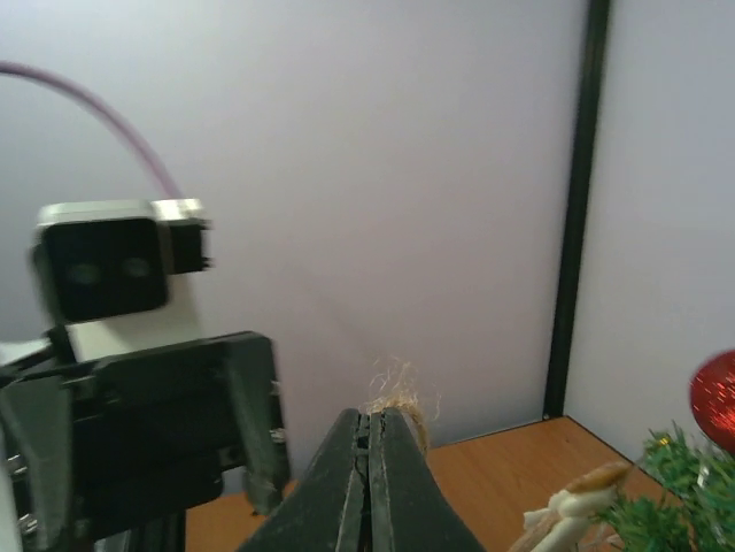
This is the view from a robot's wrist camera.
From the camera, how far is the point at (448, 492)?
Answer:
68.9 cm
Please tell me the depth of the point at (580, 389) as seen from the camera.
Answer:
88.0 cm
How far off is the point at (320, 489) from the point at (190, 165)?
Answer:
61.7 cm
